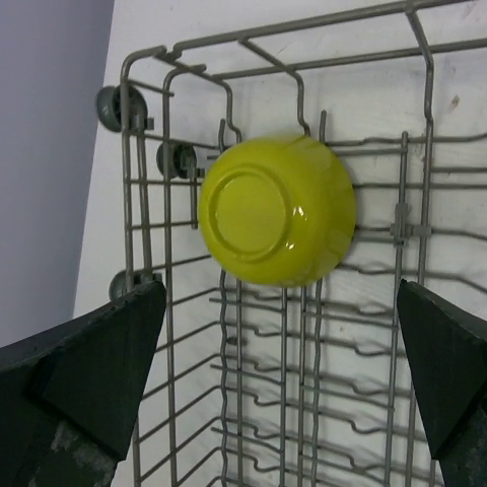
Operator: The grey roller wheel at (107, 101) is the target. Which way does the dish rack at (283, 388) have to move in the image to reach it, right or left?
Robot: Left.
Operator: relative to the lime-yellow bowl at (278, 203), is the dish rack at (283, 388) down or up in the photo
Robot: Down.
Operator: Horizontally, relative to the grey roller wheel, is the lime-yellow bowl at (278, 203) left or right in the picture?
Robot: Right.
Operator: Down or up in the picture: which way must the grey roller wheel go to end up at the lime-yellow bowl at (278, 203)?
Robot: Down.
